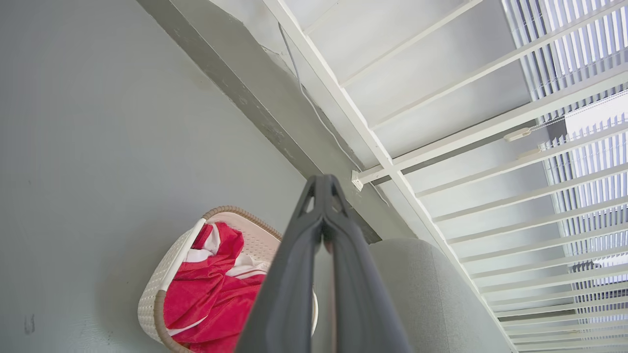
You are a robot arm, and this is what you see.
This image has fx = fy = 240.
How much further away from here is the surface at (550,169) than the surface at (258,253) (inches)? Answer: 12 inches
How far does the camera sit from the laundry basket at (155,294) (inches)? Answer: 11 inches
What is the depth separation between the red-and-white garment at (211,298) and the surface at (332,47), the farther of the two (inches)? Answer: 20 inches
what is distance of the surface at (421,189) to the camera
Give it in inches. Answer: 48 inches
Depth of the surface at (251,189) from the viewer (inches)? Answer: 25 inches
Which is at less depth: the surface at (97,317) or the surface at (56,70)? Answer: the surface at (97,317)
